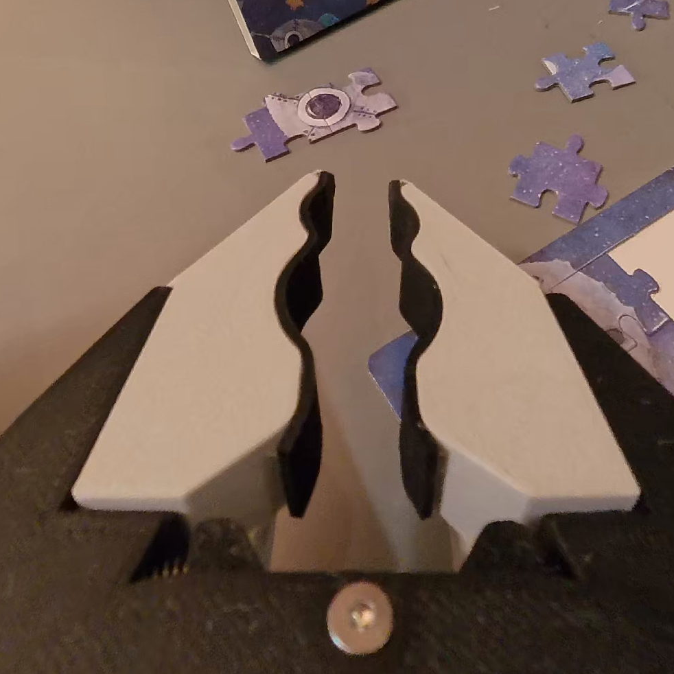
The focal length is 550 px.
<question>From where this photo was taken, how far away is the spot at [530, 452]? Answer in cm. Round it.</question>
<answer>7 centimetres.</answer>
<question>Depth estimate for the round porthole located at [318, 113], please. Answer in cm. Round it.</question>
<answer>23 centimetres.</answer>
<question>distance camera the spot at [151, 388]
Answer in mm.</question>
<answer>82 millimetres.</answer>
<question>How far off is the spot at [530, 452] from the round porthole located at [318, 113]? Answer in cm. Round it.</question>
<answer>19 centimetres.</answer>
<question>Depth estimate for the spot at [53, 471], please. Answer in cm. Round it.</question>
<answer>7 centimetres.</answer>
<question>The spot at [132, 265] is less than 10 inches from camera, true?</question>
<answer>Yes.</answer>
